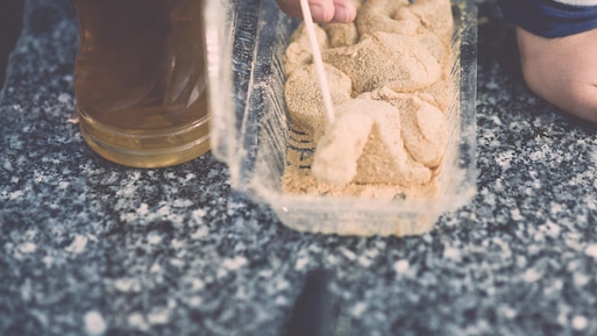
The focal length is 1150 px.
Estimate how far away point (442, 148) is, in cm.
53.6
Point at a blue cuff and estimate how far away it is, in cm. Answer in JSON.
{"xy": [547, 12], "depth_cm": 61.8}
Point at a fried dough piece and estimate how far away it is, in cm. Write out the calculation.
Pixel: (417, 124)
Edges: (386, 87), (442, 156)
Span in the image = sqrt((442 - 386)^2 + (156 - 87)^2) = 89 px
Physical span: about 4.1 cm
Depth = focal length * physical span / span in the image = 1150 * 4.1 / 89 = 53.0 cm
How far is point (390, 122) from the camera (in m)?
0.527
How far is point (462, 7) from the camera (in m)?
0.632
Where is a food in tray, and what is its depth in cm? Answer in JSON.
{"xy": [372, 100], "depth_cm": 54.1}
